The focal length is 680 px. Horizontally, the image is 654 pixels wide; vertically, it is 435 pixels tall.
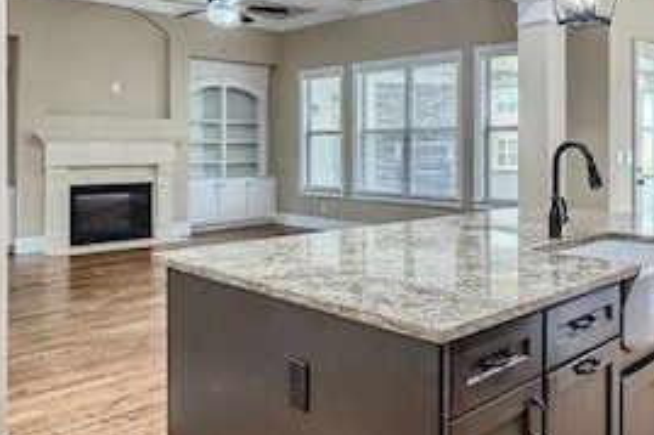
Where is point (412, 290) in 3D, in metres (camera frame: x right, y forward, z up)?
(0.23, 1.73, -0.18)

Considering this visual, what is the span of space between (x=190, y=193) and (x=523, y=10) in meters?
5.54

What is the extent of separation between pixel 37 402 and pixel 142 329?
127 centimetres

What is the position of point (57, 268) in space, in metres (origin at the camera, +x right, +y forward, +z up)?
(-2.60, 7.11, -0.46)

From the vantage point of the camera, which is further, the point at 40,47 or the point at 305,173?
the point at 305,173

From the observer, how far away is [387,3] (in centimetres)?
819

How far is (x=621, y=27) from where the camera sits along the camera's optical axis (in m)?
6.12

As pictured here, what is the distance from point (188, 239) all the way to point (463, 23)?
4.50m

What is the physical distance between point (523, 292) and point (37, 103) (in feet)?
24.7

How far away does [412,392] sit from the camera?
1488 mm

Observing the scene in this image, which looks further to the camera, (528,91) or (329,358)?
(528,91)

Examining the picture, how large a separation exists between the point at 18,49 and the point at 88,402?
18.4ft

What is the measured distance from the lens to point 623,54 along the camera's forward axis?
6149 millimetres

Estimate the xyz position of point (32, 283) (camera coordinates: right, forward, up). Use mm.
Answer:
(-2534, 6391, -534)

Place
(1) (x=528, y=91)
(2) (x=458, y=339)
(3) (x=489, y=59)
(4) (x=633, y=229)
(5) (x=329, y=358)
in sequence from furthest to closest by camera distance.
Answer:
1. (3) (x=489, y=59)
2. (1) (x=528, y=91)
3. (4) (x=633, y=229)
4. (5) (x=329, y=358)
5. (2) (x=458, y=339)

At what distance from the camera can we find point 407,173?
8584mm

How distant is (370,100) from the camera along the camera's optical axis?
8927mm

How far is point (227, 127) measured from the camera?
10.1 metres

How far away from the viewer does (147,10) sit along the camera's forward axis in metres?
8.57

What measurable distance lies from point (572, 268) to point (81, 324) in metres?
3.86

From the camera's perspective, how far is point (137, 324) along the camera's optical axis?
4.91 meters

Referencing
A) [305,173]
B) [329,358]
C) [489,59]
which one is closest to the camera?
[329,358]
